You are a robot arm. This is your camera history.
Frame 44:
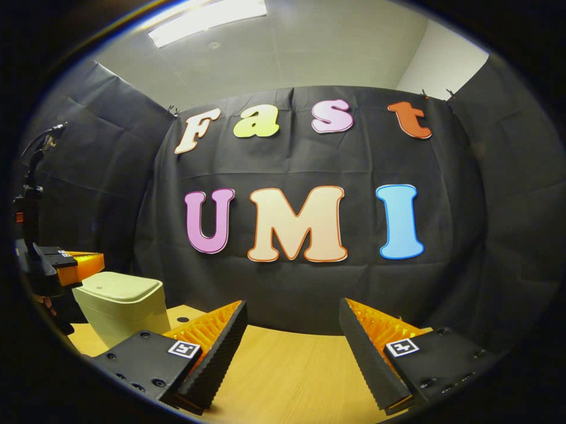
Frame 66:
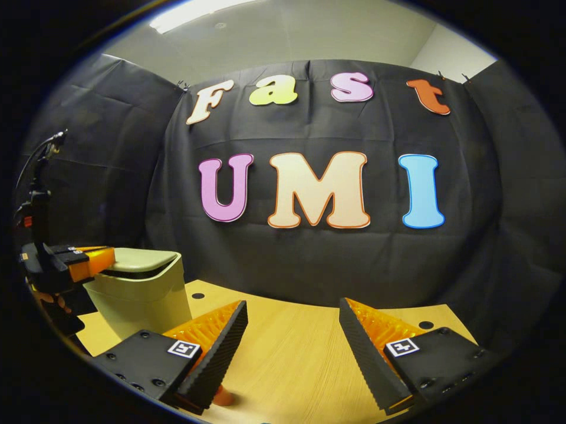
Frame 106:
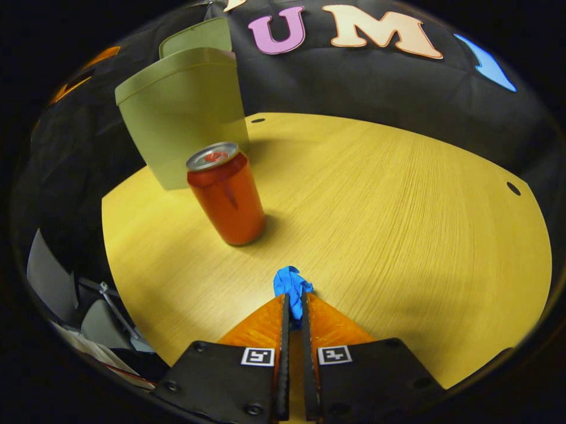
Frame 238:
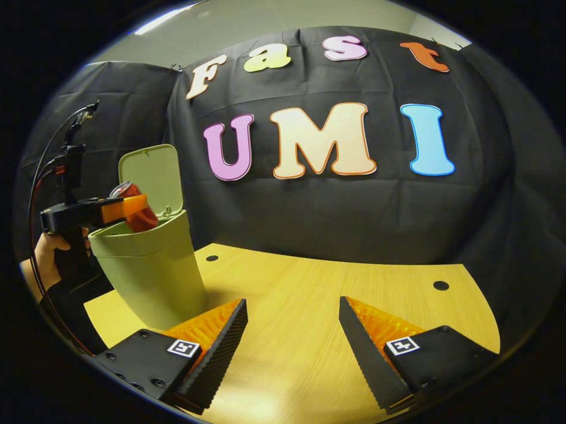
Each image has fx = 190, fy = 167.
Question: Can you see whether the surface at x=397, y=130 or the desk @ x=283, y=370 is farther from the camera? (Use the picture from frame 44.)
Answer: The surface at x=397, y=130.

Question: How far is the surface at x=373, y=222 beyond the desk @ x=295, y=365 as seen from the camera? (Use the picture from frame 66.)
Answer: 0.273 m.

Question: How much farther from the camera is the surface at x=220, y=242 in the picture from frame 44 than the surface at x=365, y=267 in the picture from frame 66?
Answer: 0.163 m.

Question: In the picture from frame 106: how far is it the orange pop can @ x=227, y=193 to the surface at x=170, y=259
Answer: 0.142 m.

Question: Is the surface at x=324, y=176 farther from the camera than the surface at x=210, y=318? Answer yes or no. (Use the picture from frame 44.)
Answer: Yes.

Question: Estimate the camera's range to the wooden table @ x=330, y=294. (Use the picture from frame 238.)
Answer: 0.459 m.

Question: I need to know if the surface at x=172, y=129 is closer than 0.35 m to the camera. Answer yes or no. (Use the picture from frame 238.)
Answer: No.

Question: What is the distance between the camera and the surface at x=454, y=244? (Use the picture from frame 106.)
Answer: 0.172 m.

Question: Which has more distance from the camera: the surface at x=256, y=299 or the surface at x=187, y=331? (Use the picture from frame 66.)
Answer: The surface at x=256, y=299.

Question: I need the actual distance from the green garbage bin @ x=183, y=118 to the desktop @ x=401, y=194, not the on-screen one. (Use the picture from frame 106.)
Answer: 0.355 m.

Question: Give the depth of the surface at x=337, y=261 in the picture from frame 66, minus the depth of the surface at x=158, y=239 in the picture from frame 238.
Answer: 0.334 m.

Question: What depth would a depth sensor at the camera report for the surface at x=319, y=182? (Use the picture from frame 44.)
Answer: 0.673 m.

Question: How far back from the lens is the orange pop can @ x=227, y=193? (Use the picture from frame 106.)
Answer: 0.174 m.

